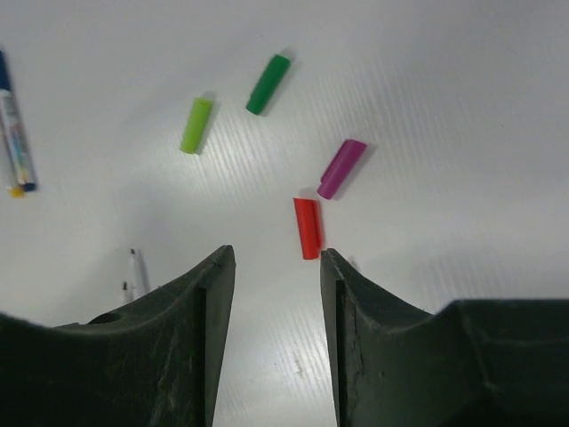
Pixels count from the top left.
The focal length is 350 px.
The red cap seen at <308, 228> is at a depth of 0.231 m.
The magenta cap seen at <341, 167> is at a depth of 0.218 m.
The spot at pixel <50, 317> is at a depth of 0.345 m.
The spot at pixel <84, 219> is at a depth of 0.316 m.
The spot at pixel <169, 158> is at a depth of 0.276 m.
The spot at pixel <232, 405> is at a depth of 0.276 m.
